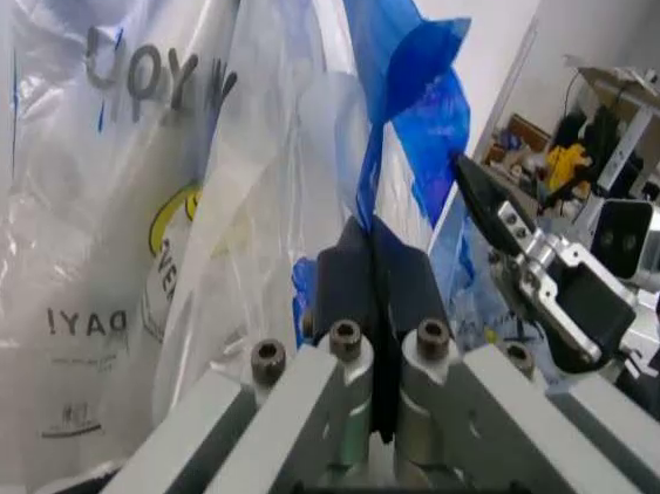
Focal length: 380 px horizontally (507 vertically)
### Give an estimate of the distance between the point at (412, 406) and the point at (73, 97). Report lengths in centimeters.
about 25.7 centimetres

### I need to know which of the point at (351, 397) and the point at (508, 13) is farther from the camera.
the point at (508, 13)

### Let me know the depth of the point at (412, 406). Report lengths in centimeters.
about 8.5 centimetres

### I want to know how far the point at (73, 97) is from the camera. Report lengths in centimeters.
about 23.9 centimetres

